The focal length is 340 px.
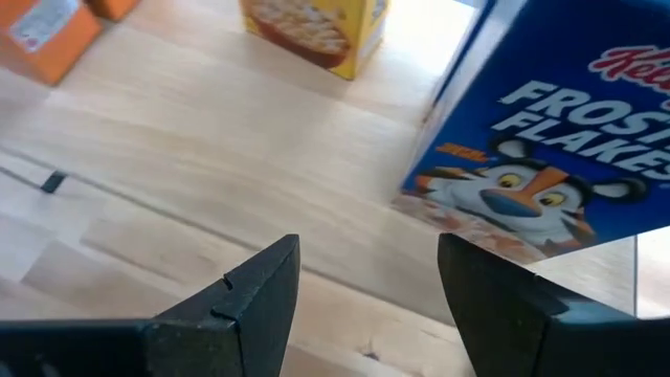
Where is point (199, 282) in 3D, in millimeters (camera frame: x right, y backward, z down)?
(-119, -284, 79)

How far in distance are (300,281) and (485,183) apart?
21.1 centimetres

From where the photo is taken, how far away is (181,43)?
0.627ft

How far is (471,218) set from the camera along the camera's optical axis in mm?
141

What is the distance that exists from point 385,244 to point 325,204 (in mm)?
34

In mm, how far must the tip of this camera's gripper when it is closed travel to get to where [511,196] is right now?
51

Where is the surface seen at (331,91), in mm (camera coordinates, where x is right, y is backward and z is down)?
(-6, -188, -54)

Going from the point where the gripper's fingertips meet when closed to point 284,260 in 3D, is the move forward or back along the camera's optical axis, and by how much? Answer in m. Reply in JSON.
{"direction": "back", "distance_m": 0.024}

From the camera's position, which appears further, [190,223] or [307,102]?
[307,102]

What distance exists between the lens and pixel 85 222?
0.960ft

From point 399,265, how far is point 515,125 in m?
0.087

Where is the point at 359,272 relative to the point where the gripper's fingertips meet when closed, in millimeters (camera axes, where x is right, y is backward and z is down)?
(-2, -44, 19)

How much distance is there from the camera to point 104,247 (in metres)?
0.287

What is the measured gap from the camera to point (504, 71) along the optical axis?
0.248 ft

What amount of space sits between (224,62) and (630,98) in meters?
0.181

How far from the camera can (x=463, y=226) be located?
150 millimetres

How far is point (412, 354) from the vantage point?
0.279 metres

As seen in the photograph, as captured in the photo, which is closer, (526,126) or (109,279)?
(526,126)

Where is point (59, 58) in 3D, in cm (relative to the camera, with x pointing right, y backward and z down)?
(-14.1, -16.8, -6.5)

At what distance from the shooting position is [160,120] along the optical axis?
17.2cm

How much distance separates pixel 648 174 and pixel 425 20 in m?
0.167

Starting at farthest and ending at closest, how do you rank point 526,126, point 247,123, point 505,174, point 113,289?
point 113,289, point 247,123, point 505,174, point 526,126

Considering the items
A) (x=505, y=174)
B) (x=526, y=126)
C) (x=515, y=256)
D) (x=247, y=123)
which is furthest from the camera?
(x=247, y=123)

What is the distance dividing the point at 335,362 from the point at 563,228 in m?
0.214

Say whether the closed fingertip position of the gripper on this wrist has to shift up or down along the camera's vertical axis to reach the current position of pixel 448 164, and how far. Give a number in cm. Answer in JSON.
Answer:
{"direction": "up", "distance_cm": 2.7}

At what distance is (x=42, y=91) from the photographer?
0.172 metres
